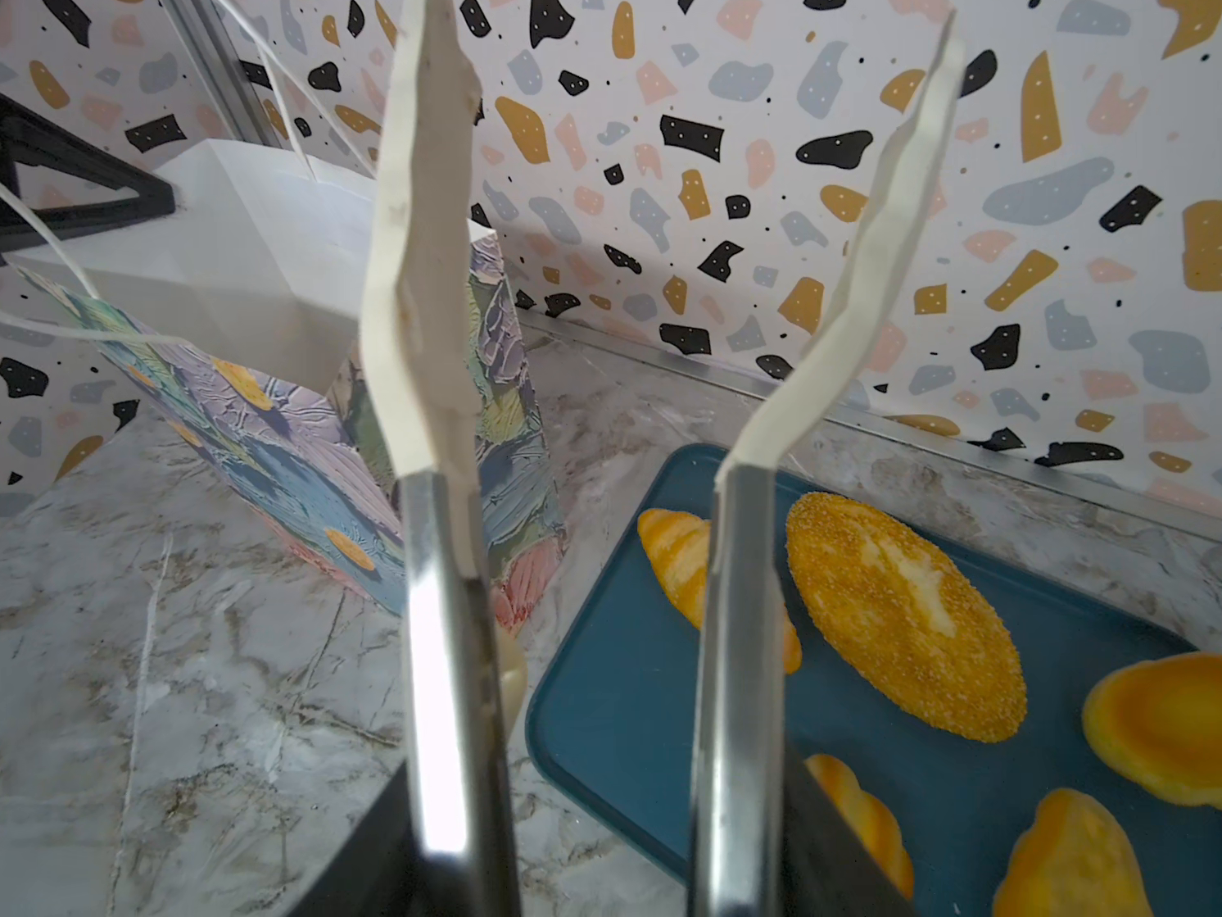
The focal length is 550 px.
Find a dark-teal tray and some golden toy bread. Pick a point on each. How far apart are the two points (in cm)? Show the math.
Dark-teal tray: pixel (610, 717), depth ≈ 36.0 cm
Golden toy bread: pixel (911, 624), depth ≈ 32.7 cm
Gap across the image ≈ 19.0 cm
Depth gap = 36.0 - 32.7 = 3.3 cm
Distance = √(gap across the image² + depth gap²) = √(19.0² + 3.3²) = 19.3 cm
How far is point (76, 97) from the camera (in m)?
0.518
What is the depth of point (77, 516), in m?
0.496
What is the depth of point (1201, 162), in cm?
31.6
